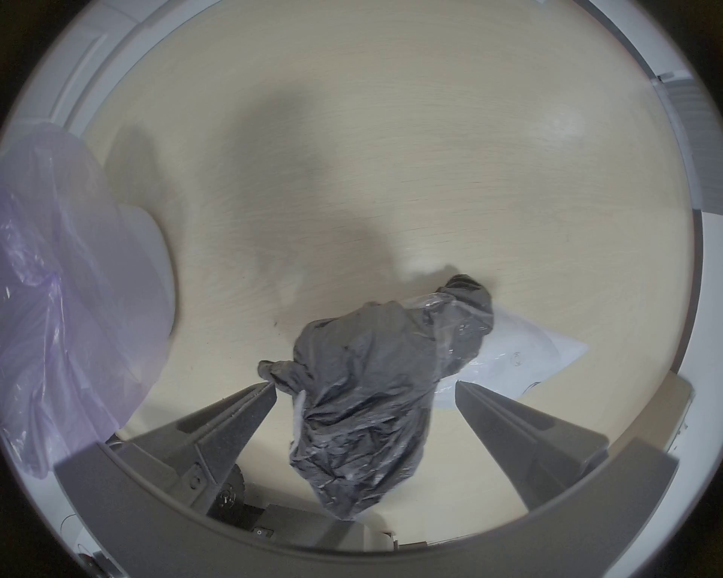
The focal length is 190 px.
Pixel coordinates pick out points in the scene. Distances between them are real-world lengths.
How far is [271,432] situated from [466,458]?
28.2 cm

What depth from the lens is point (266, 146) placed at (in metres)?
0.134

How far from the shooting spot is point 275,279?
0.159 metres

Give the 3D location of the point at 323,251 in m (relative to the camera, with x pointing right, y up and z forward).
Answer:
(-0.030, 0.031, 0.153)

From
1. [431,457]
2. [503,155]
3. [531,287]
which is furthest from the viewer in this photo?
[431,457]

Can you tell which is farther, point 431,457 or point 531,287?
point 431,457

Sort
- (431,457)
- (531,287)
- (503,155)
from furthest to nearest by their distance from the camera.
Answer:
(431,457) → (531,287) → (503,155)

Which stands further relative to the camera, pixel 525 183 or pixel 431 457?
pixel 431 457

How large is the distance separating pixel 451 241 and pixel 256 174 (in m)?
0.174

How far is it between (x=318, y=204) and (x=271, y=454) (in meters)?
0.326

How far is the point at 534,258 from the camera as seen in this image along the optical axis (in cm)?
15.1

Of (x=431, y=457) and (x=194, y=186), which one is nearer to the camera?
(x=194, y=186)

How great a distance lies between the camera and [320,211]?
0.146 metres

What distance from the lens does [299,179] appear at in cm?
14.1

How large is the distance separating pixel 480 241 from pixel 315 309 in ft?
0.502

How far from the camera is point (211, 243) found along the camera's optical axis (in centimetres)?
15.3

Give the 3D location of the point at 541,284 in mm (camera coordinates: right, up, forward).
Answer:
(184, 5, 156)

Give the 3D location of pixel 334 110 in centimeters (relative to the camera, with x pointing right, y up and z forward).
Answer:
(-2.2, 14.9, 12.6)

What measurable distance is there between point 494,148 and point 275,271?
0.733 feet

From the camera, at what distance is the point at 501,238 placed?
0.148 meters

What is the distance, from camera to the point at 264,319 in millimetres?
167

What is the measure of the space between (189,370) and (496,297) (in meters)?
0.355

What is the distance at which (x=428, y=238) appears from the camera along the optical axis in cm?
15.0
